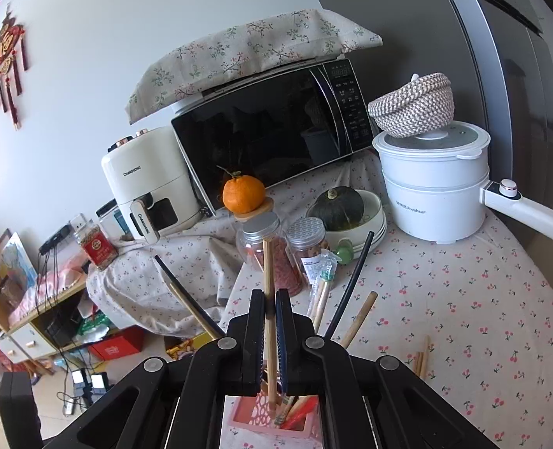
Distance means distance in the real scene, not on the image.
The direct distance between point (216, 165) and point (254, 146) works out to 0.094m.
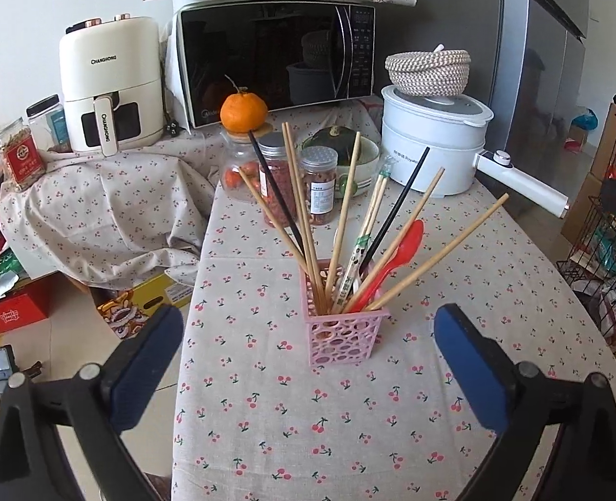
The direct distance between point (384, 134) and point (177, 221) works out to 0.482m.
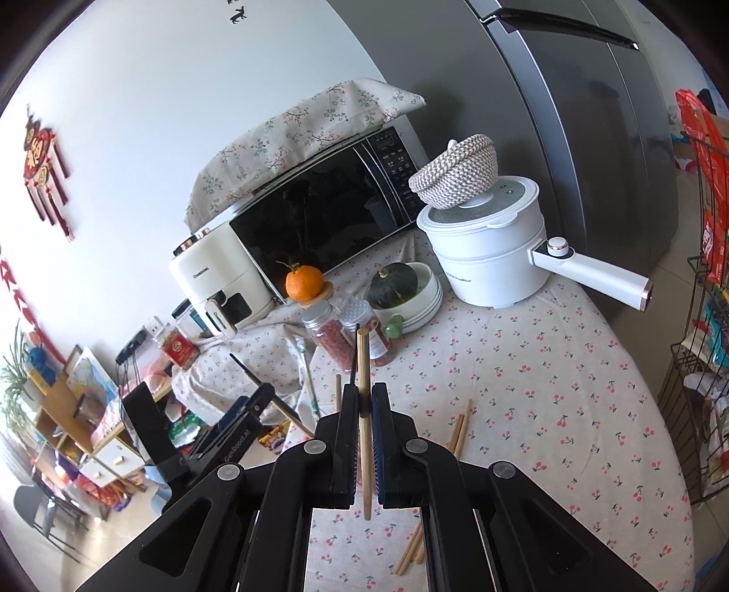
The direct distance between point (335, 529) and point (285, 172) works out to 0.680m.
